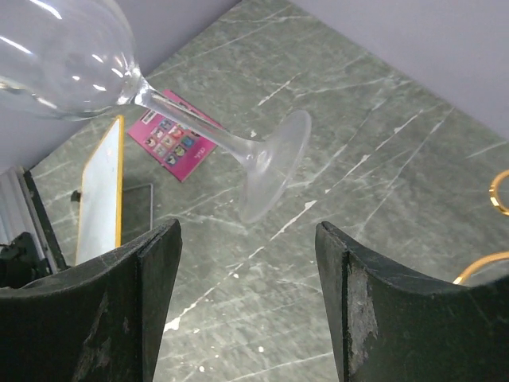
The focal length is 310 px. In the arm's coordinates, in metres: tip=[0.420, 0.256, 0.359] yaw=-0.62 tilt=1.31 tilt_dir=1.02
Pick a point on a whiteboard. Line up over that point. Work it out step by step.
Whiteboard: pixel (99, 224)
Spot straight below the gripper: (320, 292)
Gap right in the image ≈ -0.323 m
Gap up in the image ≈ 0.099 m
Image right, in the arm's axes = (cos(yaw), sin(yaw)) = (cos(-0.62), sin(-0.62)) = (0.814, -0.581)
Image up, in the arm's axes = (-sin(yaw), cos(yaw)) = (0.581, 0.814)
Move = gap right × image right + gap up × image up = -0.323 × (0.814, -0.581) + 0.099 × (0.581, 0.814) = (-0.205, 0.268) m
New position = tip + move = (0.420, 0.256) + (-0.205, 0.268) = (0.215, 0.524) m
Length of the move = √((-0.205)² + 0.268²) = 0.337 m
Lined up before moving (within 0.02 m)? 0.337 ≥ 0.02, so no
